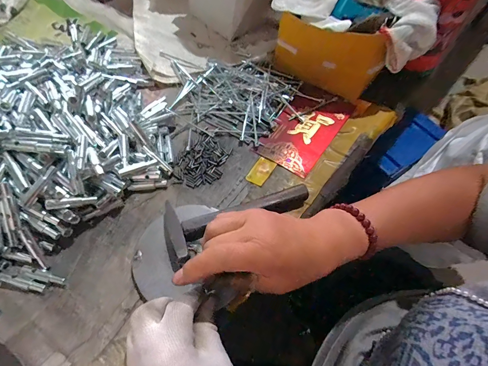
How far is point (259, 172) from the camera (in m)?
0.379
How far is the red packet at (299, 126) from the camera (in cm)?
41.6
